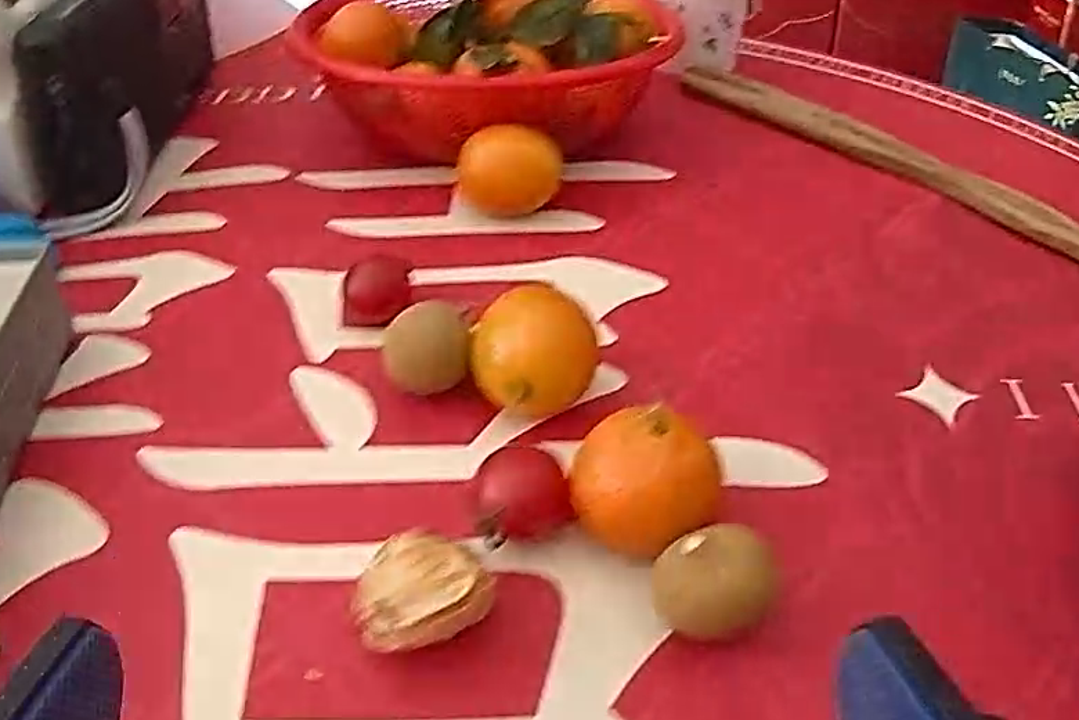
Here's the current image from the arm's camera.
Question: is the oval orange fruit @ (x=646, y=472) thinner than 0.89 in across
Answer: no

Question: width of the small red fruit @ (x=523, y=497)? I need it in inches.
Answer: roughly 0.8 in

Question: For this photo, is the small red fruit @ (x=523, y=497) or the red basket @ (x=423, y=115) closer to the camera?
Answer: the small red fruit

